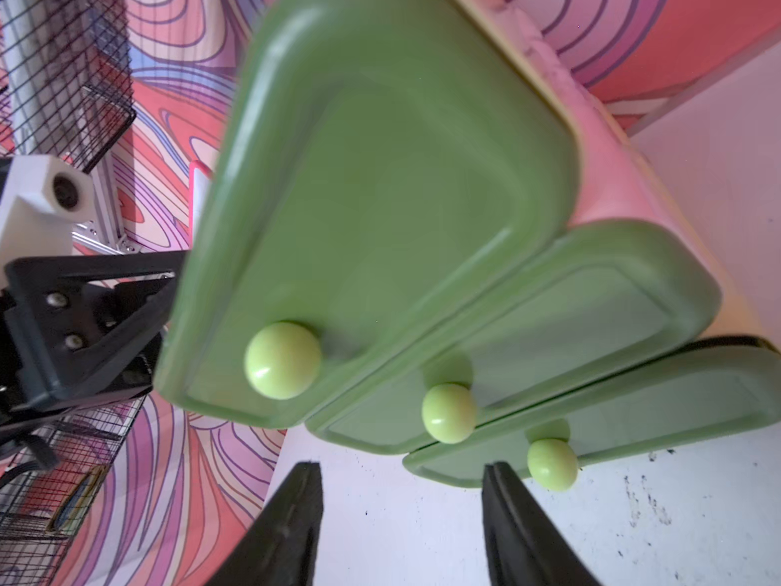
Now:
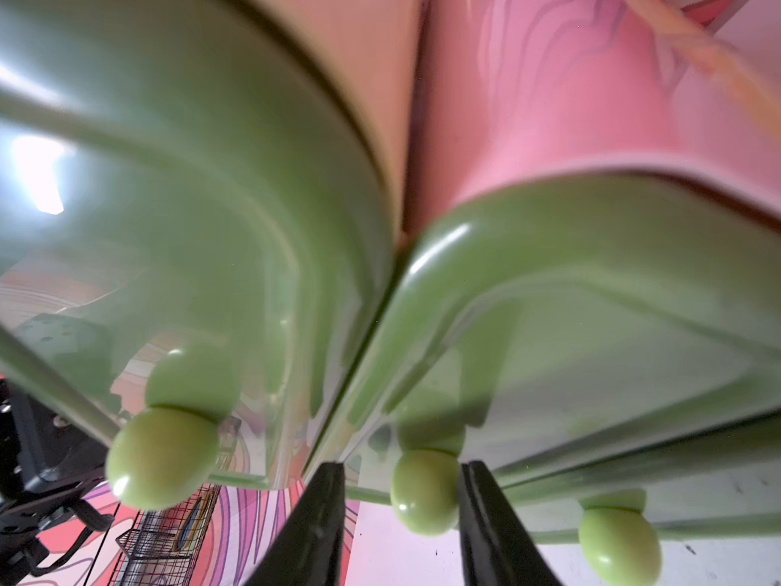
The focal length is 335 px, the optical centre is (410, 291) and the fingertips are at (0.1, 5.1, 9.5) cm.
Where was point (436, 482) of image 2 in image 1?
[460, 405]
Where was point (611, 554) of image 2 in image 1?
[550, 466]
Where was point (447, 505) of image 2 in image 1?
[467, 421]
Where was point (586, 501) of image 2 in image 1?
[531, 431]
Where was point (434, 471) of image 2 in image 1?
[457, 397]
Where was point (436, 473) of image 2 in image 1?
[459, 399]
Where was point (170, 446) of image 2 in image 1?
[299, 351]
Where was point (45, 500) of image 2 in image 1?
[20, 425]
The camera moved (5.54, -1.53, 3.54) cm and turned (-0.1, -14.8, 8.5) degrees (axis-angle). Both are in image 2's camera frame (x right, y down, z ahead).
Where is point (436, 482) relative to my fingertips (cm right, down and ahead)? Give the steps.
In image 1: (460, 405)
Lens distortion: small
With the camera's turn undone = (460, 405) rotated by (0.1, 14.8, -8.5) degrees = (572, 398)
Disparity in x = 572 − 436 = 136 px
Pixels from centre = 572 − 410 = 162 px
Depth = (focal length × move right − pixels from centre × move ahead) ÷ disparity = (335 × 5.54 − 162 × 3.54) ÷ 136 = (1855.9 − 573.48) ÷ 136 = 1282.42 ÷ 136 = 9.4 cm
Right of the camera ≈ 0.8 cm
Down from the camera ≈ 5.1 cm
From the fingertips = (right, down, depth) − fingertips = (0.8, 5.1, 9.4) − (0.1, 5.1, 9.5) = (0.7, 0.0, -0.1) cm
Would the fingertips close on that exact spot? yes
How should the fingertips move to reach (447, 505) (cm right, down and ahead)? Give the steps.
In image 1: (467, 421)
Lens distortion: small
With the camera's turn undone = (467, 421) rotated by (0.1, 14.8, -8.5) degrees = (583, 415)
Disparity in x = 583 − 447 = 136 px
Pixels from centre = 583 − 410 = 173 px
Depth = (focal length × move right − pixels from centre × move ahead) ÷ disparity = (335 × 5.54 − 173 × 3.54) ÷ 136 = (1855.9 − 612.42) ÷ 136 = 1243.48 ÷ 136 = 9.1 cm
Right of the camera ≈ 1.0 cm
Down from the camera ≈ 5.4 cm
From the fingertips = (right, down, depth) − fingertips = (1.0, 5.4, 9.1) − (0.1, 5.1, 9.5) = (0.9, 0.3, -0.4) cm
Would the fingertips close on that exact spot? yes
